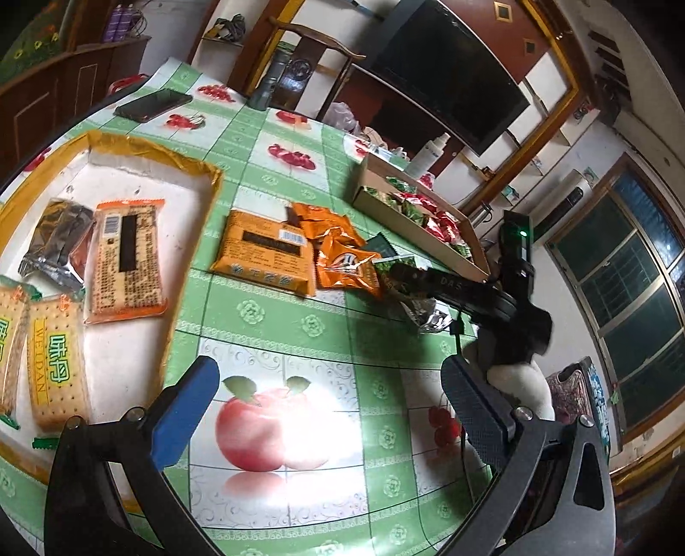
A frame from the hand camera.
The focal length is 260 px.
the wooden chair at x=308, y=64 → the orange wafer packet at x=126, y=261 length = 45 inches
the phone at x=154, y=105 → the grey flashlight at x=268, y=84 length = 10 inches
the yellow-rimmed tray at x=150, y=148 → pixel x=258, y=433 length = 11 inches
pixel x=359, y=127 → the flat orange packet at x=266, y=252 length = 58 inches
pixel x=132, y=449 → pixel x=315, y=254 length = 10 inches
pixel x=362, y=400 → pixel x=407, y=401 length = 2 inches
